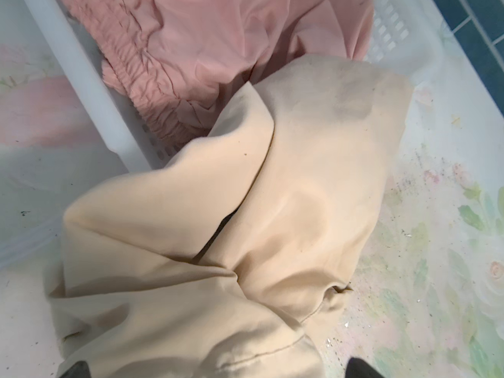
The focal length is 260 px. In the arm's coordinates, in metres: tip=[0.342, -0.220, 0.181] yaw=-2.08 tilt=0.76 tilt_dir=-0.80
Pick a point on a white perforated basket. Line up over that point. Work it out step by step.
White perforated basket: at (115, 122)
Where the gripper would land: (167, 322)
Gap right in the picture ≈ -0.050 m
Gap up in the picture ≈ 0.123 m
Picture right, in the arm's axes = (cos(yaw), sin(yaw)) = (cos(-2.08), sin(-2.08)) = (-0.487, -0.873)
Picture up, in the arm's axes = (-sin(yaw), cos(yaw)) = (0.873, -0.487)
Move = gap right * picture right + gap up * picture up = -0.050 * (-0.487, -0.873) + 0.123 * (0.873, -0.487) = (0.132, -0.016) m
Target = tip + move = (0.342, -0.220) + (0.132, -0.016) = (0.474, -0.236) m
Distance to move = sqrt(0.132^2 + (-0.016)^2) = 0.133 m
Lined up already (within 0.02 m)? 0.133 >= 0.02, so no
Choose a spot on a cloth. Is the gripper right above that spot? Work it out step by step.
Cloth: at (192, 32)
Where the gripper would land: (167, 322)
Gap right in the picture ≈ 0.000 m
Gap up in the picture ≈ 0.216 m
Picture right, in the arm's axes = (cos(yaw), sin(yaw)) = (cos(-2.08), sin(-2.08)) = (-0.487, -0.873)
Picture up, in the arm's axes = (-sin(yaw), cos(yaw)) = (0.873, -0.487)
Move = gap right * picture right + gap up * picture up = 0.000 * (-0.487, -0.873) + 0.216 * (0.873, -0.487) = (0.189, -0.105) m
Target = tip + move = (0.342, -0.220) + (0.189, -0.105) = (0.531, -0.325) m
Distance to move = sqrt(0.189^2 + (-0.105)^2) = 0.216 m
Lined up (within 0.02 m)? 0.216 >= 0.02, so no
